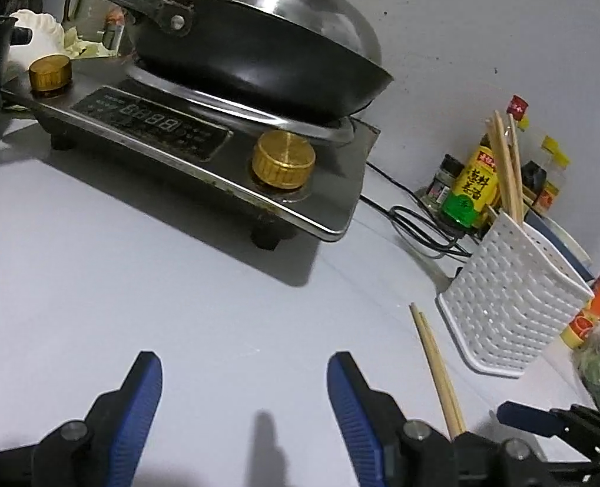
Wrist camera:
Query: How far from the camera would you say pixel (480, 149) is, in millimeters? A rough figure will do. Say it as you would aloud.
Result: Five hundred twenty-three millimetres
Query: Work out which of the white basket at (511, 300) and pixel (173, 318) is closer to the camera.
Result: Pixel (173, 318)
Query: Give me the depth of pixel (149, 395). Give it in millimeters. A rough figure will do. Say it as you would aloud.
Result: Ninety-eight millimetres
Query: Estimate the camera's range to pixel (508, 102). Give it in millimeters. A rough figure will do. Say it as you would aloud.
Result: Five hundred seventy-five millimetres
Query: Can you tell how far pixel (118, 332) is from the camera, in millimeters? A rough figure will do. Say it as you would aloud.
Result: One hundred seventy-two millimetres
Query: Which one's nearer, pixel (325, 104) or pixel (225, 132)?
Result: Pixel (225, 132)
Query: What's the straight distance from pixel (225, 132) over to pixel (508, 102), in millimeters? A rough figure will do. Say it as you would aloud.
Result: Five hundred ninety-one millimetres
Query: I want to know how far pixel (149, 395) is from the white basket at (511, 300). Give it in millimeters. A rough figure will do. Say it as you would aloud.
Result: Two hundred seventy-eight millimetres
